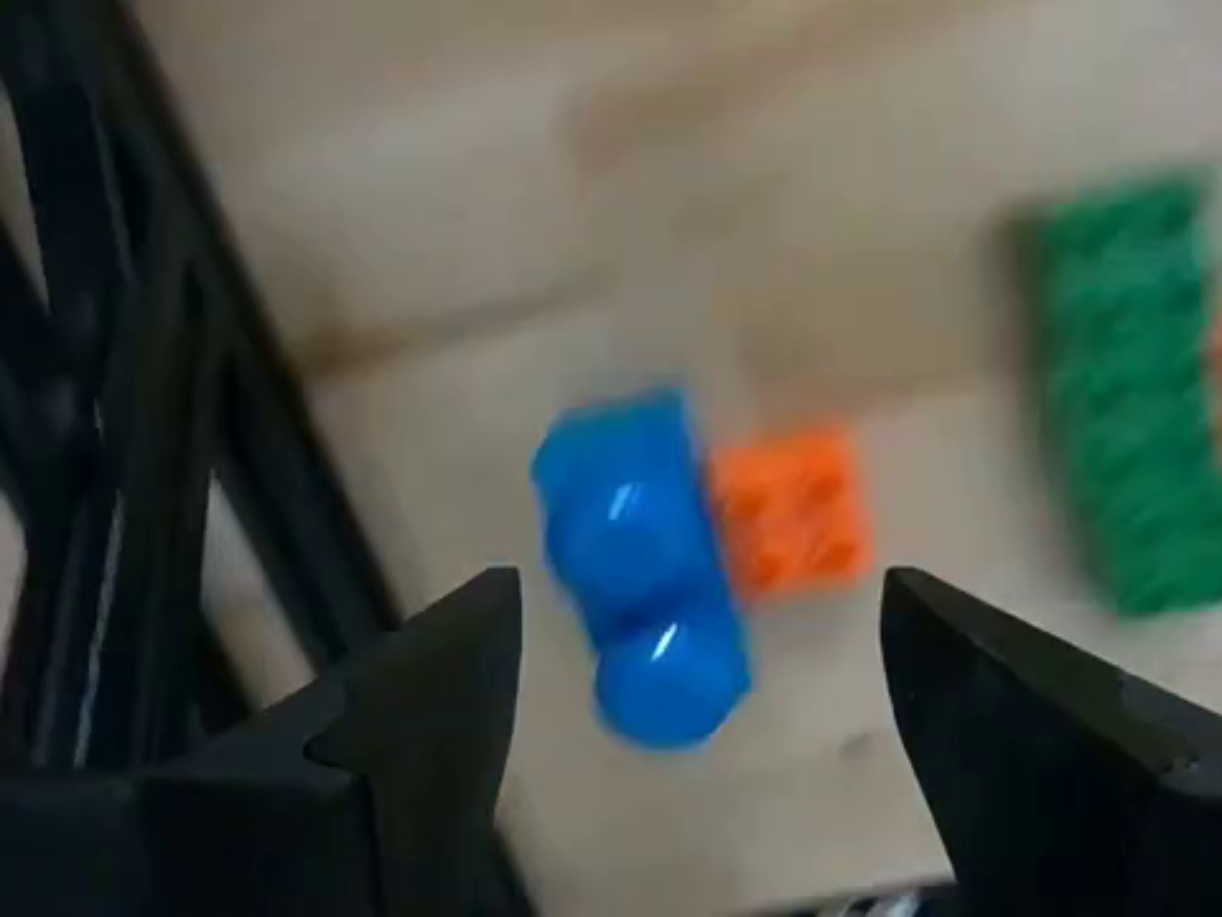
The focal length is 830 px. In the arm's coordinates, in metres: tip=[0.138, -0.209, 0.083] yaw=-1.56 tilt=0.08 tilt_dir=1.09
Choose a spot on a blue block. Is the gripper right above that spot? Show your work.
Blue block: pixel (637, 559)
Spot straight below the gripper: (706, 470)
Gap right in the image ≈ -0.012 m
Gap up in the image ≈ -0.012 m
Image right, in the arm's axes = (cos(yaw), sin(yaw)) = (cos(-1.56), sin(-1.56)) = (0.011, -1.000)
Image up, in the arm's axes = (-sin(yaw), cos(yaw)) = (1.000, 0.011)
Move = gap right × image right + gap up × image up = -0.012 × (0.011, -1.000) + (-0.012) × (1.000, 0.011) = (-0.012, 0.012) m
Target = tip + move = (0.138, -0.209) + (-0.012, 0.012) = (0.126, -0.197) m
Distance to move = √((-0.012)² + 0.012²) = 0.017 m
Lined up (within 0.02 m)? 0.017 < 0.02, so yes
